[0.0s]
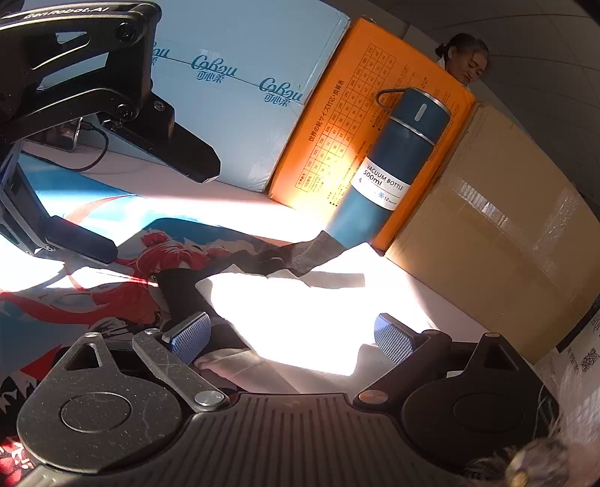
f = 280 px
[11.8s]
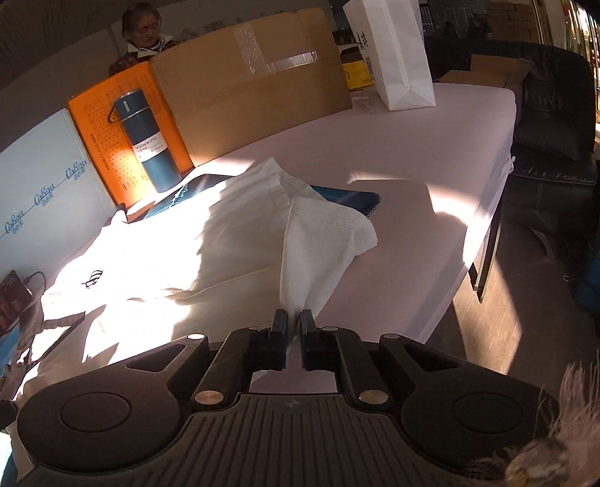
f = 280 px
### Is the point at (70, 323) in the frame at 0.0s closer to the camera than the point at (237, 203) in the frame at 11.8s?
Yep.

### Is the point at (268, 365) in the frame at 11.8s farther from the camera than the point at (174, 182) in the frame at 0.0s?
Nope.

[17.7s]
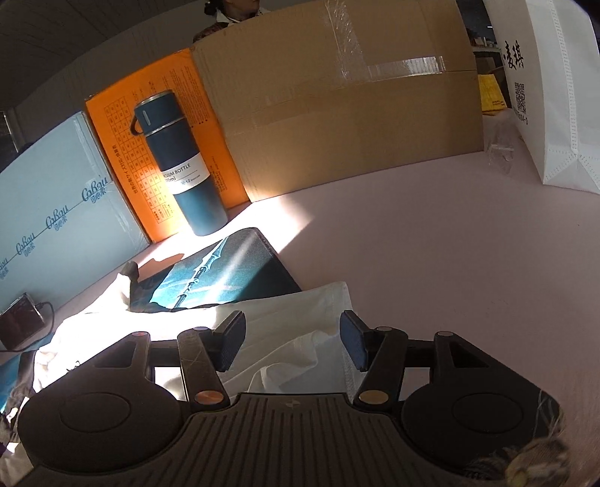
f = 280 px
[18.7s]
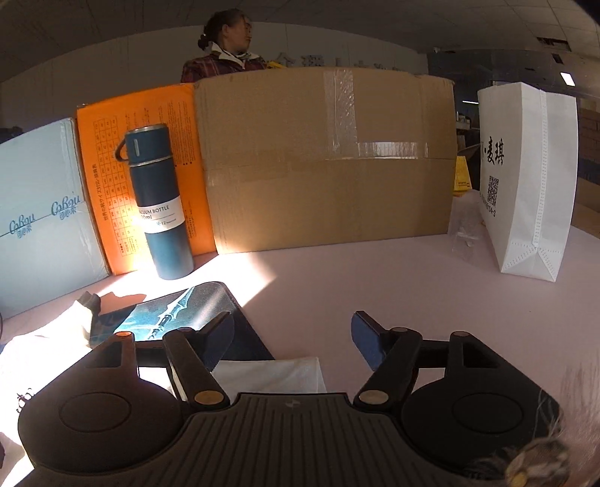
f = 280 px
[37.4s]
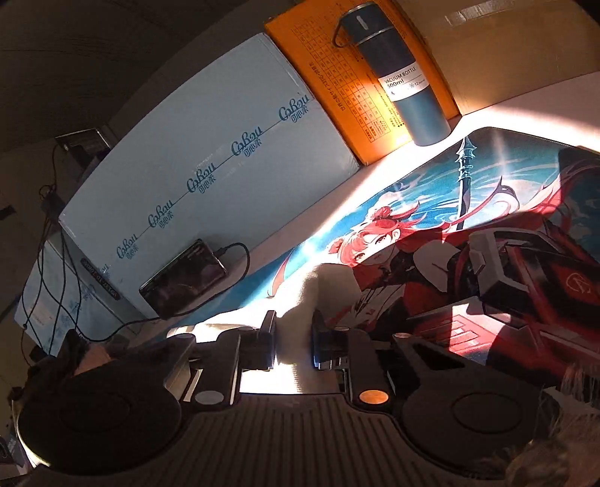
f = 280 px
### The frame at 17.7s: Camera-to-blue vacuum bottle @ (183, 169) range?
349 mm.

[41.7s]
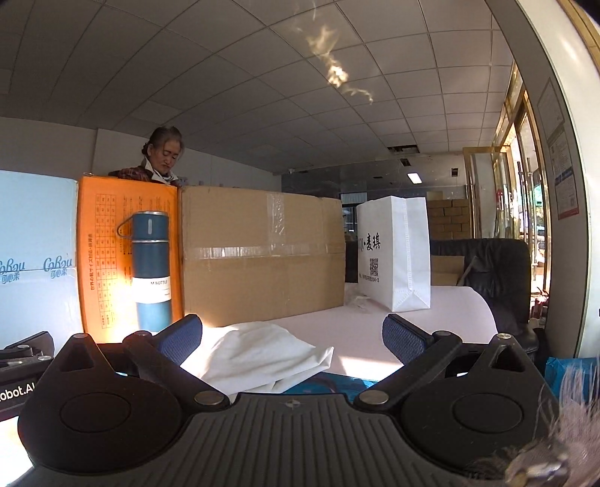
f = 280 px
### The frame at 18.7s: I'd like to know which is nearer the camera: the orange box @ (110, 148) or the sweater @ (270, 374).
The sweater.

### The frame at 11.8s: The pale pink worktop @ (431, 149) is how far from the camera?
318 mm.

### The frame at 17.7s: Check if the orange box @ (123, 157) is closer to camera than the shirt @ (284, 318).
Nope.

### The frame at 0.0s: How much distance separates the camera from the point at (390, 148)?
283 mm.

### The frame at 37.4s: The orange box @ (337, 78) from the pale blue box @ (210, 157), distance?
222 mm.

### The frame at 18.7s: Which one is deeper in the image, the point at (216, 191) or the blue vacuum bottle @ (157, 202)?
The point at (216, 191).

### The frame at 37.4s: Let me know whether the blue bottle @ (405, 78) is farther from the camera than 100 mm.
Yep.

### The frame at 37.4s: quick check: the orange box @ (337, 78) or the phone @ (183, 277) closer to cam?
The orange box.

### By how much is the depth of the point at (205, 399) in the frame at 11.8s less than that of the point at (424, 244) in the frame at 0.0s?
315 mm.

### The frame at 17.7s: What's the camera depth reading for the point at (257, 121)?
365 mm.

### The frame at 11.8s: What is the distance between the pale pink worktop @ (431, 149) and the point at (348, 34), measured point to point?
4132 mm.

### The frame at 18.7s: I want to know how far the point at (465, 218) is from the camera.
516 mm.

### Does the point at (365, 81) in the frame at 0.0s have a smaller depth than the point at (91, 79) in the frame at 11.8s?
Yep.

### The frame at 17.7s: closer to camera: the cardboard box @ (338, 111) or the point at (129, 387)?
The point at (129, 387).

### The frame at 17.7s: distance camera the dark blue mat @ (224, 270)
312 mm.

